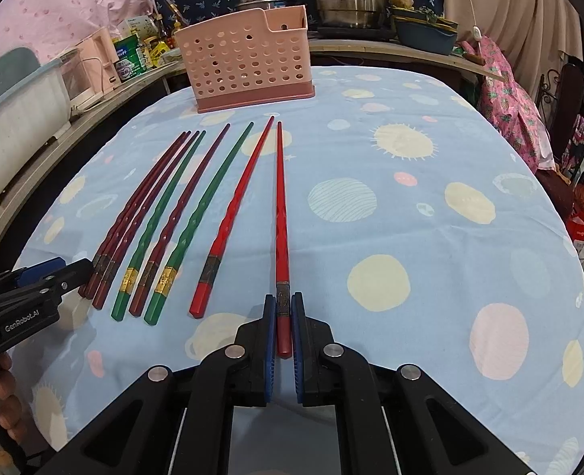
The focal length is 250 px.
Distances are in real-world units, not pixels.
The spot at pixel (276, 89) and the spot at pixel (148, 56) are 93.4 cm apart.
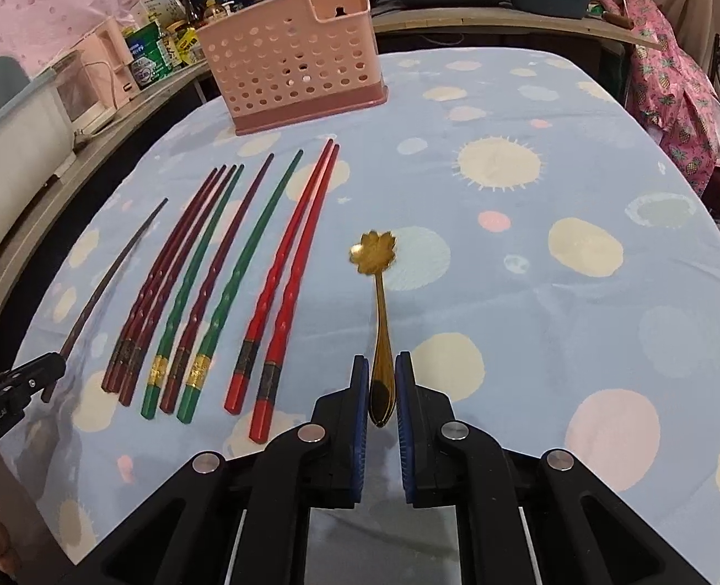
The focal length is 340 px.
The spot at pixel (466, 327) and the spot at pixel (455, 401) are 3.7 cm apart.
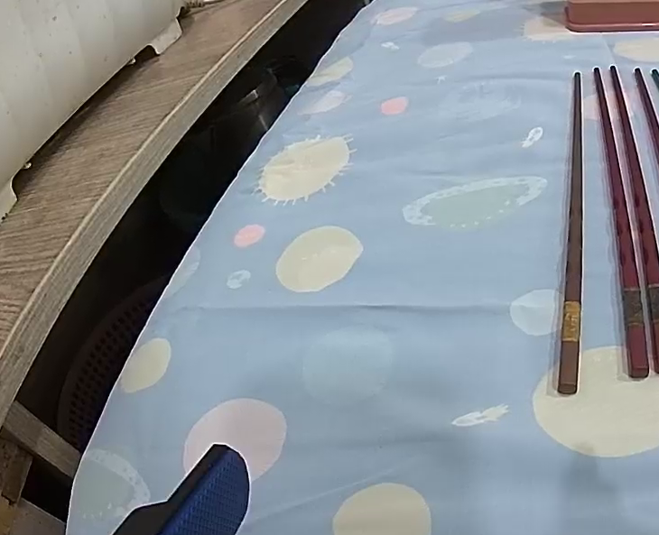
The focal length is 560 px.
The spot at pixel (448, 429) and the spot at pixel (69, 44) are 37.2 cm apart.
